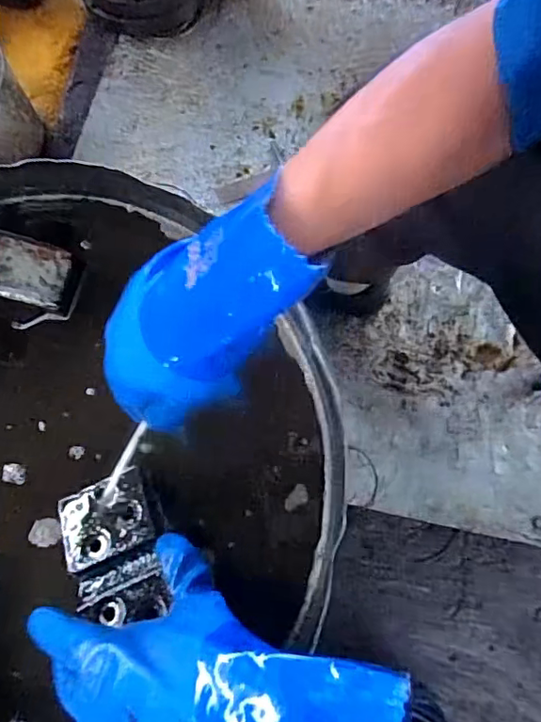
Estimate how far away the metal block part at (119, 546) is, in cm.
42.4
